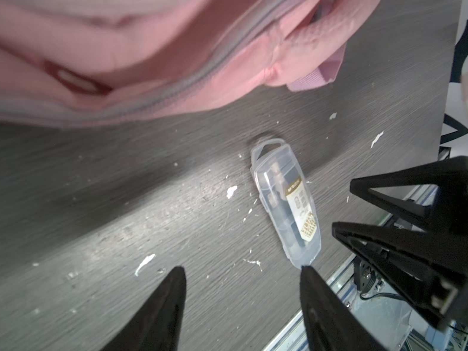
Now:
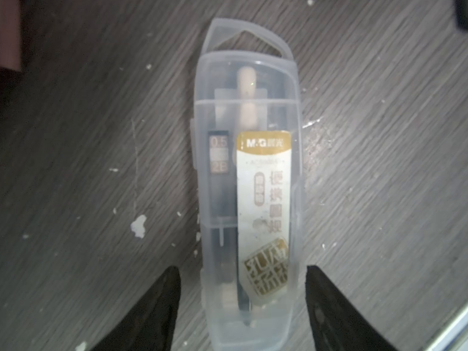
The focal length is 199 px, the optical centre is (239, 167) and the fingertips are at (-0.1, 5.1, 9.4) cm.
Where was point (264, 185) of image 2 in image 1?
[298, 200]
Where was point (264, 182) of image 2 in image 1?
[298, 199]
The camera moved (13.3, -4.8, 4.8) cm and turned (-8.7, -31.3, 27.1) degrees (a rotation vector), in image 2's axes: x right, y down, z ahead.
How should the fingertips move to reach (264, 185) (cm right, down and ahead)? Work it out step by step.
Match in image 1: (298, 200)
Lens distortion: small
Without the rotation = (298, 200) rotated by (8.7, 31.3, -27.1) degrees = (459, 100)
Shift in x = 459 − 264 = 195 px
Pixels from centre = 459 − 239 = 220 px
Depth = (focal length × move right − pixels from centre × move ahead) ÷ shift = (199 × 13.3 − 220 × 4.8) ÷ 195 = (2646.7 − 1056) ÷ 195 = 1590.7 ÷ 195 = 8.2 cm
Right of the camera = (x − centre x) × depth ÷ focal length = (264 − 239) × 8.2 ÷ 199 = 1.0 cm
Down from the camera = (y − centre y) × depth ÷ focal length = (185 − 167) × 8.2 ÷ 199 = 0.7 cm
From the fingertips = (right, down, depth) − fingertips = (1.0, 0.7, 8.2) − (-0.1, 5.1, 9.4) = (1.1, -4.4, -1.2) cm
Between the fingers? no
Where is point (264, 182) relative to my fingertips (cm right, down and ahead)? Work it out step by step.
Match in image 1: (298, 199)
Lens distortion: small
Without the rotation = (298, 199) rotated by (8.7, 31.3, -27.1) degrees = (458, 99)
Shift in x = 458 − 264 = 194 px
Pixels from centre = 458 − 239 = 219 px
Depth = (focal length × move right − pixels from centre × move ahead) ÷ shift = (199 × 13.3 − 219 × 4.8) ÷ 194 = (2646.7 − 1051.2) ÷ 194 = 1595.5 ÷ 194 = 8.2 cm
Right of the camera = (x − centre x) × depth ÷ focal length = (264 − 239) × 8.2 ÷ 199 = 1.0 cm
Down from the camera = (y − centre y) × depth ÷ focal length = (182 − 167) × 8.2 ÷ 199 = 0.6 cm
From the fingertips = (right, down, depth) − fingertips = (1.0, 0.6, 8.2) − (-0.1, 5.1, 9.4) = (1.1, -4.5, -1.2) cm
Between the fingers? no
